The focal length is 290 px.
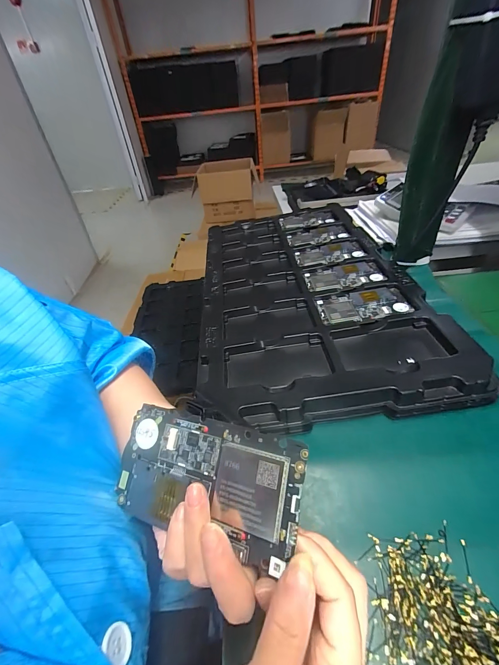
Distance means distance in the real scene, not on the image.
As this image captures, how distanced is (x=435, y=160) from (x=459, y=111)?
6.3 centimetres

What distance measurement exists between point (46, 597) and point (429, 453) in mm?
313

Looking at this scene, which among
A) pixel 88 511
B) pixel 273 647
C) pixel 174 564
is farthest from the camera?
pixel 88 511

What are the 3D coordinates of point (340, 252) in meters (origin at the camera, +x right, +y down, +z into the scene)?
(0.172, -0.154, 0.543)

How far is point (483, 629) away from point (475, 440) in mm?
150

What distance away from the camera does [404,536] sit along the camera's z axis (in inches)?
9.55

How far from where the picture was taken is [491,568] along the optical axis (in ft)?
0.73

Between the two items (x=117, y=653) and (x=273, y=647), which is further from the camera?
(x=117, y=653)

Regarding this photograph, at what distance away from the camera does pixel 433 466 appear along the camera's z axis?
0.925 feet

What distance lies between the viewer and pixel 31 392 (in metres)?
0.19

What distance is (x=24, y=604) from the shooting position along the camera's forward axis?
13.9 centimetres

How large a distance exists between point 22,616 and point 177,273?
1132 millimetres

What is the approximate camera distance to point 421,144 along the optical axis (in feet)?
1.36

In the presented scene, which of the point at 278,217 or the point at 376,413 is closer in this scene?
the point at 376,413

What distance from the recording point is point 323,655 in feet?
0.42

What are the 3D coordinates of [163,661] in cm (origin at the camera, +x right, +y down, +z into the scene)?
(-6.4, 24.4, 22.5)

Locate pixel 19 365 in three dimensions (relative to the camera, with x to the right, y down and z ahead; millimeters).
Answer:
(-144, 20, 183)

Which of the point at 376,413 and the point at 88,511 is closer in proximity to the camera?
the point at 88,511

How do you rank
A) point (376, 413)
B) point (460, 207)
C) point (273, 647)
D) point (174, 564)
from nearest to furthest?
point (273, 647) → point (174, 564) → point (376, 413) → point (460, 207)

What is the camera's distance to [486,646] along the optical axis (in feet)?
0.64

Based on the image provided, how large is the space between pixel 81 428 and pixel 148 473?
64mm

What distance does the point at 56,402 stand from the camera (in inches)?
7.89

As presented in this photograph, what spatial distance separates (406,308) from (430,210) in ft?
0.58
